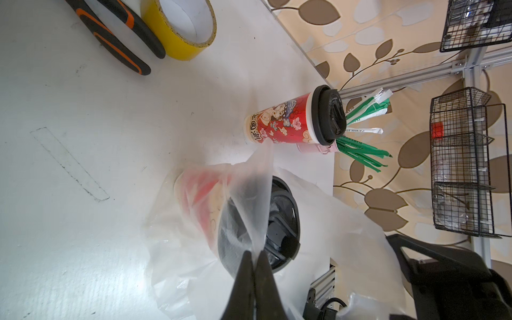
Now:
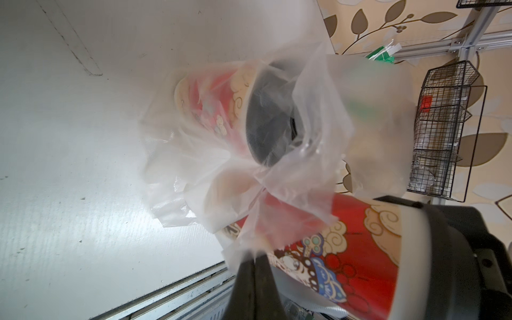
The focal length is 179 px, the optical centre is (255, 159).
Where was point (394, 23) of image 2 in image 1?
[386, 58]
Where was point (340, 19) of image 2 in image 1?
[332, 63]
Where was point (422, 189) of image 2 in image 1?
[454, 227]
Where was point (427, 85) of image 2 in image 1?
[436, 110]
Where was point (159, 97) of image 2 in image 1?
[159, 198]
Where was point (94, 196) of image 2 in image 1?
[103, 308]
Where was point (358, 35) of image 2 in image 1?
[352, 72]
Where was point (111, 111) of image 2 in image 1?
[117, 225]
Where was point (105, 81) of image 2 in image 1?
[111, 202]
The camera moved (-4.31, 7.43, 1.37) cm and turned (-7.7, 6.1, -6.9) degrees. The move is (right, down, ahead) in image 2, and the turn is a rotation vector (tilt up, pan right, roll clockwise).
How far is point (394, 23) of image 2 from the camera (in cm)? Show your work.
Same point in image 1: (386, 58)
Lens distortion: small, but non-square pixels can throw off triangulation
Depth: about 59.9 cm
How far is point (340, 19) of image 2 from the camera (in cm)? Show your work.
Same point in image 1: (332, 63)
Lens distortion: small, but non-square pixels can throw off triangulation
Depth: about 62.6 cm
